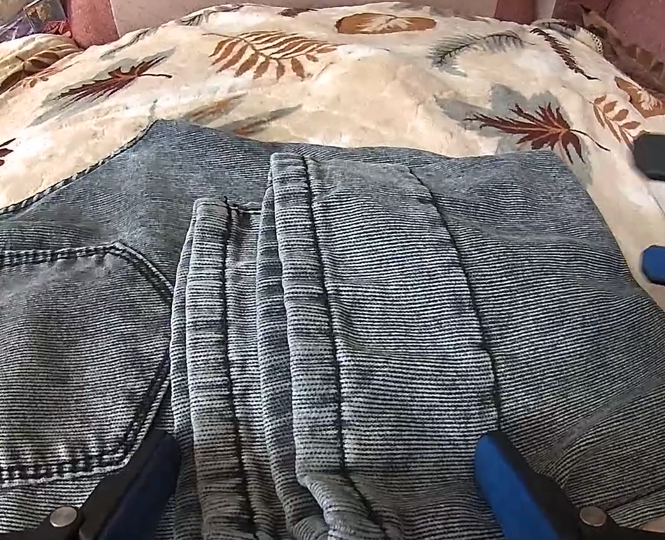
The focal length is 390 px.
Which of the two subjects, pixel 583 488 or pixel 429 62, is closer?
pixel 583 488

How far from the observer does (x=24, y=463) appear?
0.080 meters

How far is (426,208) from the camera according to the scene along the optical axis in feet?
0.499

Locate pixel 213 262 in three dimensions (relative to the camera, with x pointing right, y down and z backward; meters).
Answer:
(-0.044, -0.004, -0.142)

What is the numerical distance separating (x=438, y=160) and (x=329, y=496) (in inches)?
6.43

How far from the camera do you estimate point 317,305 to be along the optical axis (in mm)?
124

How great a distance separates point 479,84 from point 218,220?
10.39 inches

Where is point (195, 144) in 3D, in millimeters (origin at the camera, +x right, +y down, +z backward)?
(-70, -67, -187)

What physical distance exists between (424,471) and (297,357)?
5.0 centimetres

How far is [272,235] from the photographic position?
0.478ft

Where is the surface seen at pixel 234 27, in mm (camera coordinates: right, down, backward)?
(-109, -286, -383)

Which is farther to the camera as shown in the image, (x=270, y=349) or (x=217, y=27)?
(x=217, y=27)

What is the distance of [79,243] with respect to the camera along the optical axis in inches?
5.91

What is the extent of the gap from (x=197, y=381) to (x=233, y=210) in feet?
0.246

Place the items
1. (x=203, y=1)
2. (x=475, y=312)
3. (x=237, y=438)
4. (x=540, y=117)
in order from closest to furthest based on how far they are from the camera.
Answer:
1. (x=237, y=438)
2. (x=475, y=312)
3. (x=540, y=117)
4. (x=203, y=1)

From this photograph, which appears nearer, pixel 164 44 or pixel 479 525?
pixel 479 525

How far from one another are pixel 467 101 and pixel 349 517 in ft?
0.933

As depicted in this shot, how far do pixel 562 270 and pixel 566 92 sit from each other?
28.5 cm

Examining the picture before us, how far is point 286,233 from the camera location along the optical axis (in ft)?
0.463

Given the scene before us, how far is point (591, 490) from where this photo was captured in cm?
8.7

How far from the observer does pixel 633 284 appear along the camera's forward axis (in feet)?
0.471

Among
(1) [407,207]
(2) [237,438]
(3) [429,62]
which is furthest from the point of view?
(3) [429,62]

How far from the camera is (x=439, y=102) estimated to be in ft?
0.828
